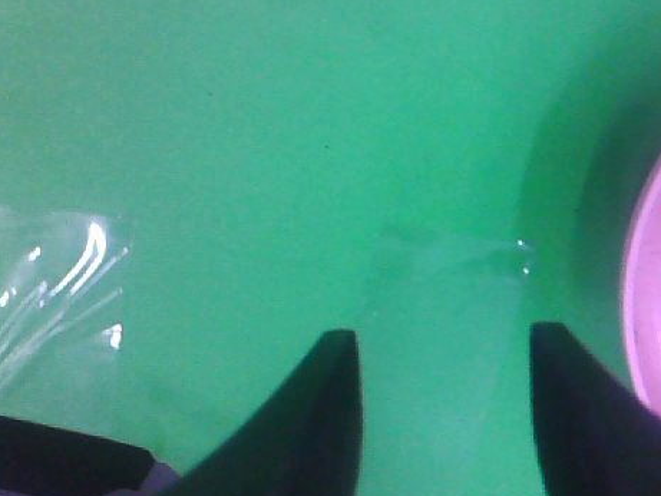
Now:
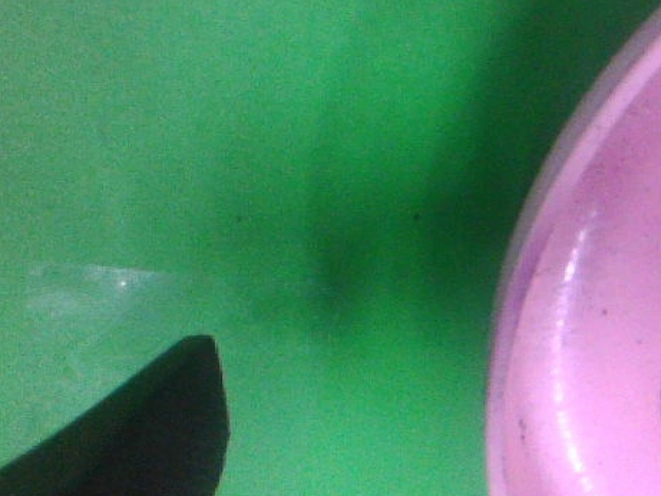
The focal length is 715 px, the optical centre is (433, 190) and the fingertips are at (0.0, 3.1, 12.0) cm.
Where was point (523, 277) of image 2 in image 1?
[637, 242]
